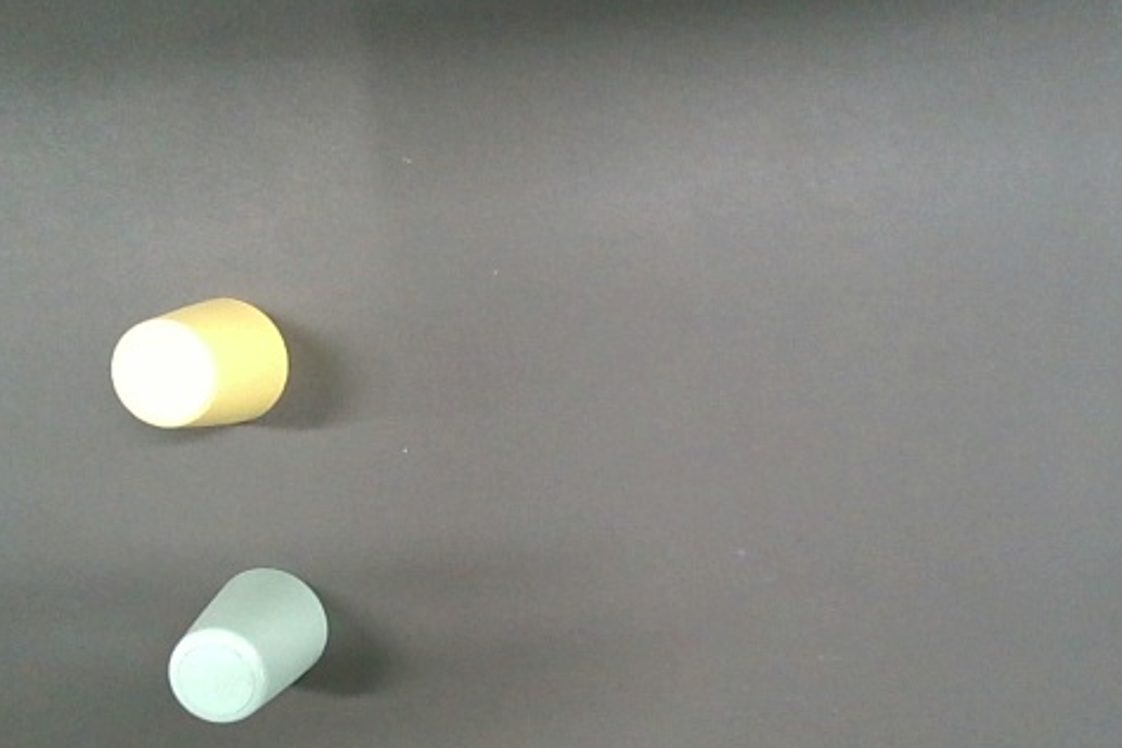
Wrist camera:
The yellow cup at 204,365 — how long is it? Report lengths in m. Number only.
0.102
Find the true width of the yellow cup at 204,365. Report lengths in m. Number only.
0.064
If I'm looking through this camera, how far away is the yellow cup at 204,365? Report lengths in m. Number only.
0.476
